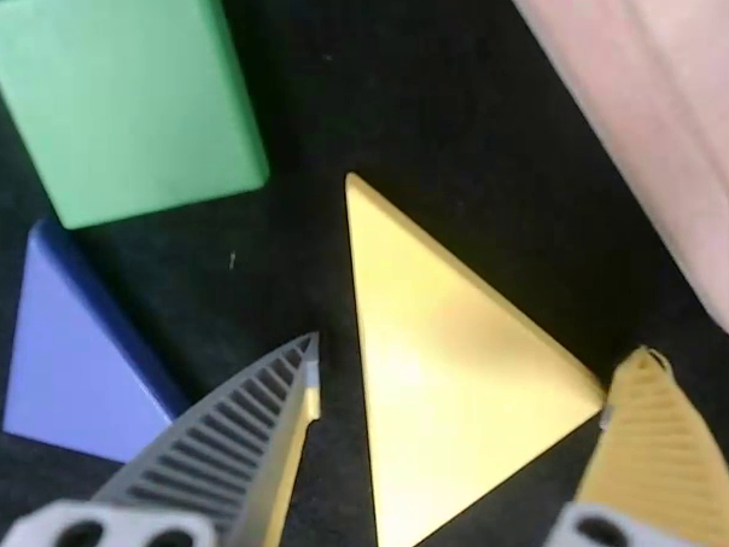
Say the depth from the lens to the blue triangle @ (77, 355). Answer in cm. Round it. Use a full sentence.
The blue triangle @ (77, 355) has a depth from the camera of 10 cm.
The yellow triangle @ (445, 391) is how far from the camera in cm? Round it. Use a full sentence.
The depth at the yellow triangle @ (445, 391) is 11 cm.
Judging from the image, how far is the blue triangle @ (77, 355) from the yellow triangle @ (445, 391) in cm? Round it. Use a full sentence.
The vector from the blue triangle @ (77, 355) to the yellow triangle @ (445, 391) has a length of 7 cm.
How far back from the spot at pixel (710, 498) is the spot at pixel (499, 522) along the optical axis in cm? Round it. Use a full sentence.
The distance from the camera to the spot at pixel (499, 522) minus the distance to the spot at pixel (710, 498) comes out to 5 cm.
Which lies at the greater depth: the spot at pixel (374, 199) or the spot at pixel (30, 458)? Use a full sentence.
Of the spot at pixel (374, 199) and the spot at pixel (30, 458), the one sitting further away is the spot at pixel (30, 458).
